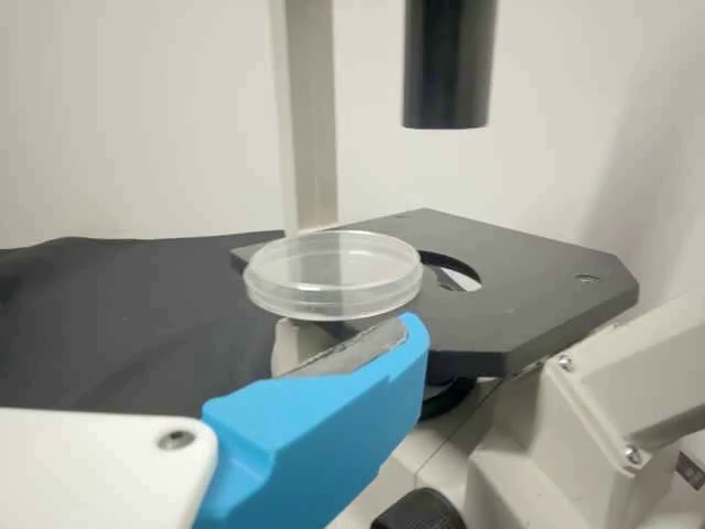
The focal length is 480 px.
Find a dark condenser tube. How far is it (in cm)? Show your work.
Pixel: (448, 46)
Edge pixels: (405, 63), (491, 65)
Size in pixels = sqrt((491 - 405)**2 + (65 - 63)**2) = 86 px
True size ~ 3.9 cm
Depth = focal length * true size / size in pixels = 480 * 3.9 / 86 = 21.8 cm
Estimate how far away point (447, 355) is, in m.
0.189
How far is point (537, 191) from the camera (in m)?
0.435
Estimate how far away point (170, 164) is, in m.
0.920
